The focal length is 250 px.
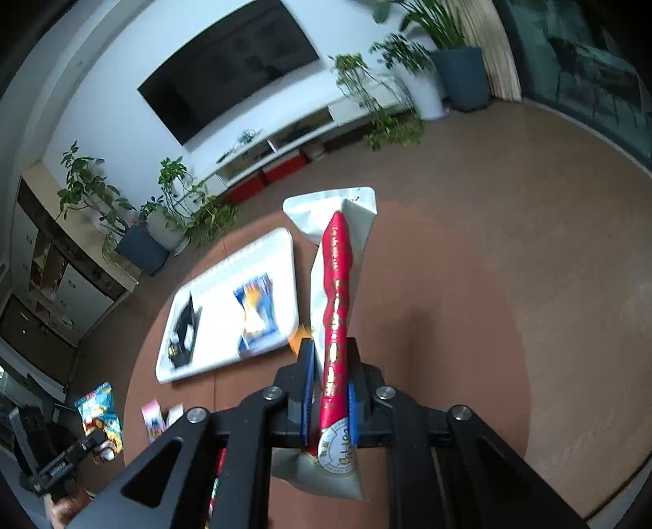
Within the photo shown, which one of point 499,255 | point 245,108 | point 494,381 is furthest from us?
point 245,108

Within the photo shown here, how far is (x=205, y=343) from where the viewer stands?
339 mm

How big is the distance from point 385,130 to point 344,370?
184.3 cm

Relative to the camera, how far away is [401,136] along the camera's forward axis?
1447mm

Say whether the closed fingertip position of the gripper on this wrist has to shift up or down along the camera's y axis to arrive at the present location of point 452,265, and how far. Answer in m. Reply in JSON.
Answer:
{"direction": "up", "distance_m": 0.054}

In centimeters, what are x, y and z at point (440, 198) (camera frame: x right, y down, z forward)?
(51.5, -37.9, 101.7)

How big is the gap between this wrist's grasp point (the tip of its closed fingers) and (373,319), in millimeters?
126

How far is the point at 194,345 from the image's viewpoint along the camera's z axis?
34.6 centimetres

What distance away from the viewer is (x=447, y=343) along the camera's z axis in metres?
0.196

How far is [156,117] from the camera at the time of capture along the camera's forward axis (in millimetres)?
1378

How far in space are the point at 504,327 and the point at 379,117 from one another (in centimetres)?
177.2

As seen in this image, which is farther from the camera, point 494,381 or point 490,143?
point 490,143

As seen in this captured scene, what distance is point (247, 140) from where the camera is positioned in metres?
1.666

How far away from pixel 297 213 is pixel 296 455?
103 millimetres

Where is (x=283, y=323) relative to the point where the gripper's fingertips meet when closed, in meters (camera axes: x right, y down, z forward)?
(-0.048, 0.008, 0.133)

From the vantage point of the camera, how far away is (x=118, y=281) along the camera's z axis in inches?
86.53

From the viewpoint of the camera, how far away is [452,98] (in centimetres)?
138.4

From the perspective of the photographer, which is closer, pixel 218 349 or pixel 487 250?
pixel 218 349

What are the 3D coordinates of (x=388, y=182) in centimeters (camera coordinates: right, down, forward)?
(33.0, -53.2, 124.8)

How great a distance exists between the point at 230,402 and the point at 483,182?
1.262m

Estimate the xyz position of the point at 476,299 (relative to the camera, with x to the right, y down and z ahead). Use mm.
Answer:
(139, 17, 205)

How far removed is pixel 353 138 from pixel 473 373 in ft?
6.627

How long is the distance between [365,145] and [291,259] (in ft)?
5.543

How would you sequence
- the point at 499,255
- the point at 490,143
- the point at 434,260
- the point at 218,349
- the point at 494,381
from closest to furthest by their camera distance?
the point at 494,381 → the point at 434,260 → the point at 218,349 → the point at 499,255 → the point at 490,143

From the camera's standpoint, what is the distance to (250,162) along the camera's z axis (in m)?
1.825

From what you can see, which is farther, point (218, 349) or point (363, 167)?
point (363, 167)

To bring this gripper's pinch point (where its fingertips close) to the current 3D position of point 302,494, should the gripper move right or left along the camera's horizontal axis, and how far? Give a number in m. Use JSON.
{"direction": "left", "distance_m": 0.024}
